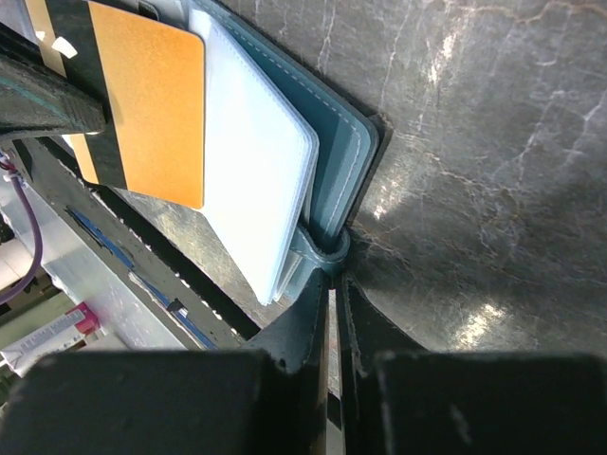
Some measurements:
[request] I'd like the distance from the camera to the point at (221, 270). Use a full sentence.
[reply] The range from the camera to the point at (221, 270) is 233 mm.
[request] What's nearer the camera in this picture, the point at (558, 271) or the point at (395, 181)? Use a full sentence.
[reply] Checking the point at (558, 271) against the point at (395, 181), the one with less depth is the point at (558, 271).
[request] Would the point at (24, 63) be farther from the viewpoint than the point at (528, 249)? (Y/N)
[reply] Y
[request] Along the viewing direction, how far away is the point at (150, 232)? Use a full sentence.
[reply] Relative to the camera, the point at (150, 232) sits at a depth of 301 mm.
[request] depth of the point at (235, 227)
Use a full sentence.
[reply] The z-distance from the camera to the point at (235, 227) is 164 mm.
